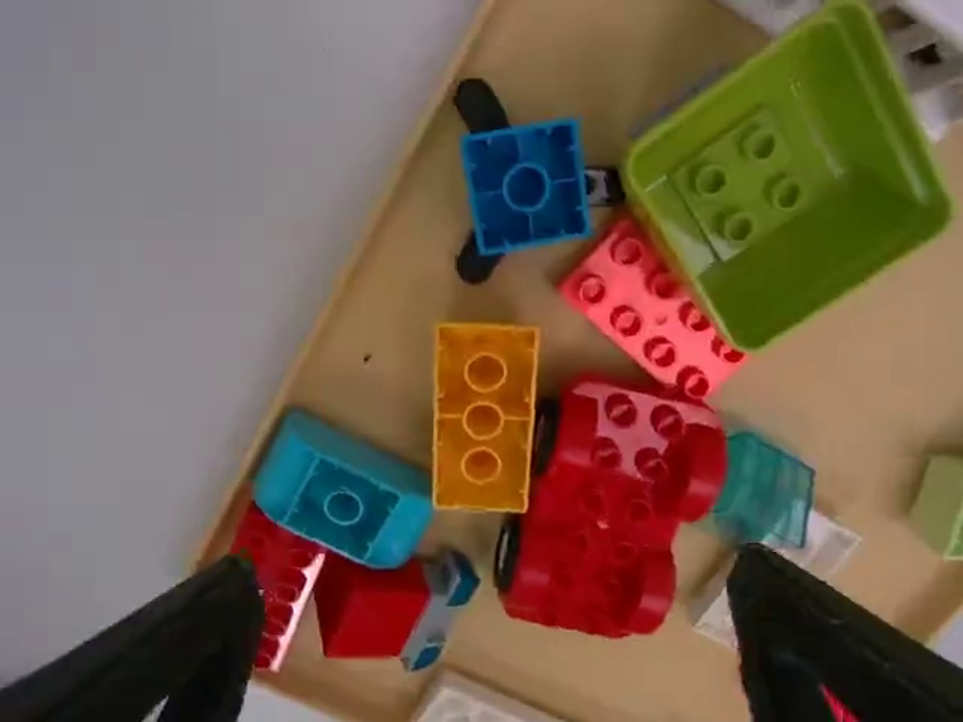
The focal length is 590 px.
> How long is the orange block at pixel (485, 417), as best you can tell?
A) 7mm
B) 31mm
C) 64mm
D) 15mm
C) 64mm
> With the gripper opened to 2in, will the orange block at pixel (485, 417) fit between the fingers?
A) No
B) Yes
B) Yes
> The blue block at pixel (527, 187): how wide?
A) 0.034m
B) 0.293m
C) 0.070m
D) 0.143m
A) 0.034m
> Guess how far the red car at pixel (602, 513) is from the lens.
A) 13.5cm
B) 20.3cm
B) 20.3cm
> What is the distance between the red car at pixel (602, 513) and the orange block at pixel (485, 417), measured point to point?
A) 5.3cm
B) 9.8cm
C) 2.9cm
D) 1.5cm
A) 5.3cm
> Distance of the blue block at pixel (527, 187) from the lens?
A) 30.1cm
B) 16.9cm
B) 16.9cm
